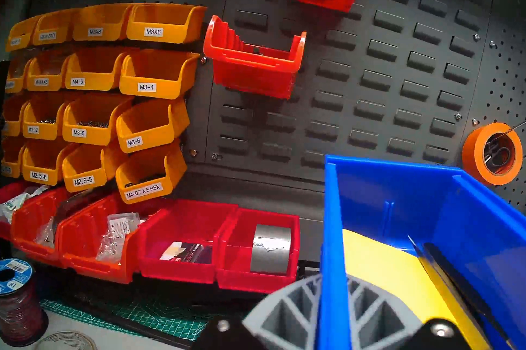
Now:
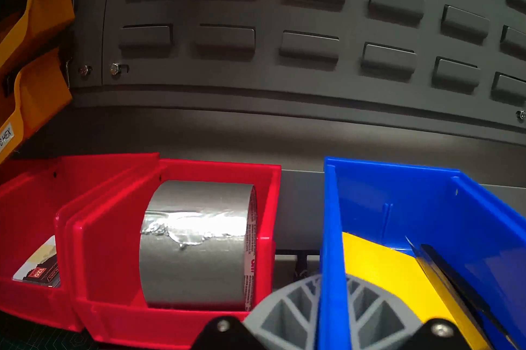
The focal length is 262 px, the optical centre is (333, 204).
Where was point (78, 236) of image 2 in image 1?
[224, 244]
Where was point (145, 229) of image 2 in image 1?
[254, 243]
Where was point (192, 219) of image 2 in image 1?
[271, 240]
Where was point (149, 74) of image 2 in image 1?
[234, 162]
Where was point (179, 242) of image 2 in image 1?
[267, 248]
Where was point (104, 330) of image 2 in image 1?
[227, 282]
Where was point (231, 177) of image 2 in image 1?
[274, 220]
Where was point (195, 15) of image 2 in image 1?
[261, 136]
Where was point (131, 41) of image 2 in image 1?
[225, 144]
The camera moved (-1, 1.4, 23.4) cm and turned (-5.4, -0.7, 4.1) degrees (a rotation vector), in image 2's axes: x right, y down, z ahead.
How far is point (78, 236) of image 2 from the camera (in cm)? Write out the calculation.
Same point in image 1: (224, 244)
Lens distortion: too large to triangulate
Depth by eye ≈ 10.9 cm
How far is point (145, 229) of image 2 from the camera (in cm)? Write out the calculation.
Same point in image 1: (254, 243)
Lens distortion: too large to triangulate
Depth by eye ≈ 11.4 cm
